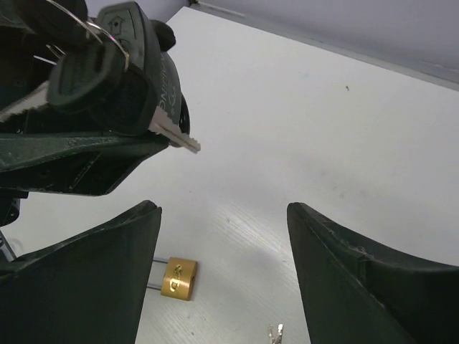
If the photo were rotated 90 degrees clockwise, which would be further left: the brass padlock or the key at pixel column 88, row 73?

the brass padlock

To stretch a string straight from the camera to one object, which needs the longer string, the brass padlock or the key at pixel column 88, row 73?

the brass padlock

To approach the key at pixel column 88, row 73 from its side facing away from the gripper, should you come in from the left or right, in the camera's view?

left

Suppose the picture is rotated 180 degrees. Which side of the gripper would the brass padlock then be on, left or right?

right

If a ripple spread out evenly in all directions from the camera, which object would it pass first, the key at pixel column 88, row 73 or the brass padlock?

the key

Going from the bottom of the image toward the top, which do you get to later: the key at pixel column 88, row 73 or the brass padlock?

the key

